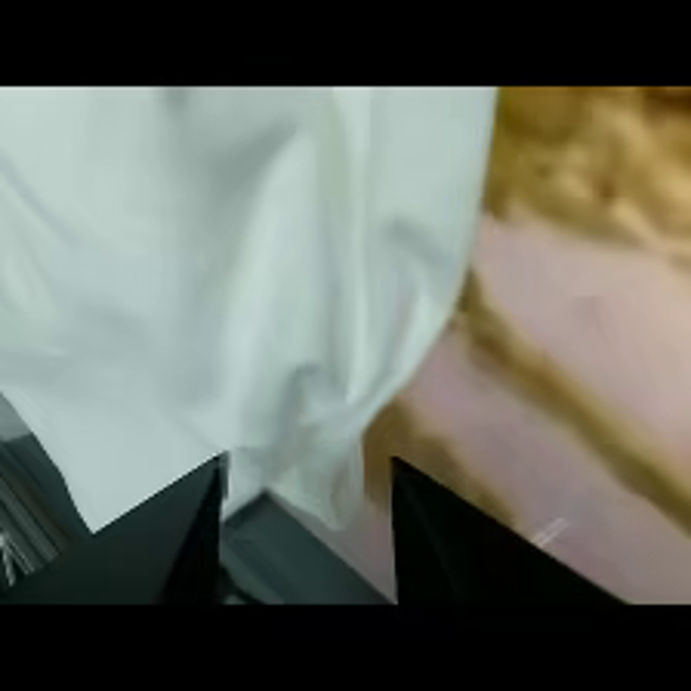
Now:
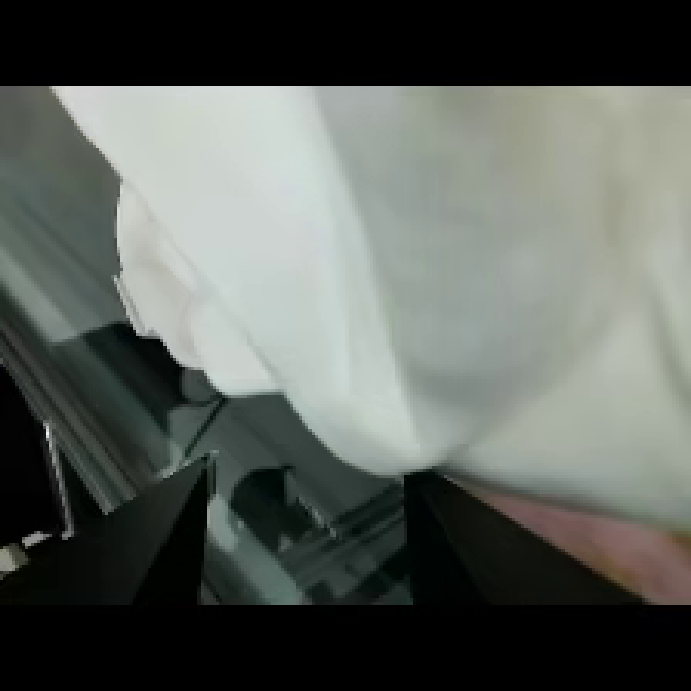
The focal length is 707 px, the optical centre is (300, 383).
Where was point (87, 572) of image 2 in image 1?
on the gripper
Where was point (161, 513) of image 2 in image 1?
on the gripper
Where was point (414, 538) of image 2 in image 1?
on the gripper
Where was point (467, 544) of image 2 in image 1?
on the gripper
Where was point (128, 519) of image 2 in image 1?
on the gripper
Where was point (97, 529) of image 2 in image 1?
on the gripper
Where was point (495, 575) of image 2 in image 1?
on the gripper
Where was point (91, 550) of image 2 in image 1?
on the gripper
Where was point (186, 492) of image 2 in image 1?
on the gripper
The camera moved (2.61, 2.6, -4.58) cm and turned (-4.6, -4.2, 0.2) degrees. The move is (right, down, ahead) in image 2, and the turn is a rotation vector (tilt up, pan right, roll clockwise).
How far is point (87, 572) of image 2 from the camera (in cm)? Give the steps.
Same point in image 1: it moves with the camera, so can't triangulate
Estimated depth: about 10.4 cm
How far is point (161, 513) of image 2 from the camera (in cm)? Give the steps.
Same point in image 1: it moves with the camera, so can't triangulate
Estimated depth: about 12.9 cm
